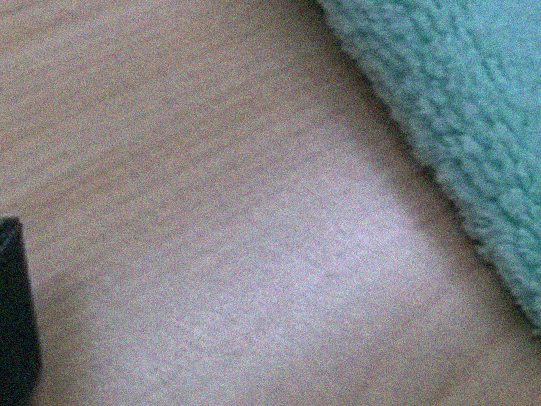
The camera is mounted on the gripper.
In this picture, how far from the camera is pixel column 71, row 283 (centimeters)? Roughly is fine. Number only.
10

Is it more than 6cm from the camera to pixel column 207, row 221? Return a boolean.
True

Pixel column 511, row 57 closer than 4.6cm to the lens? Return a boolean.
False

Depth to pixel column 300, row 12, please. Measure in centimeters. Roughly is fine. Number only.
12

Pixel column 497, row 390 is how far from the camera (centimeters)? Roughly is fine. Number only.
9

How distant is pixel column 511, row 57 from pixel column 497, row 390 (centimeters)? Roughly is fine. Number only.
5

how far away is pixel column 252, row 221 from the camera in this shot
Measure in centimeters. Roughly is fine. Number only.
11

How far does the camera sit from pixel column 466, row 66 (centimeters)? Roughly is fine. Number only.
10

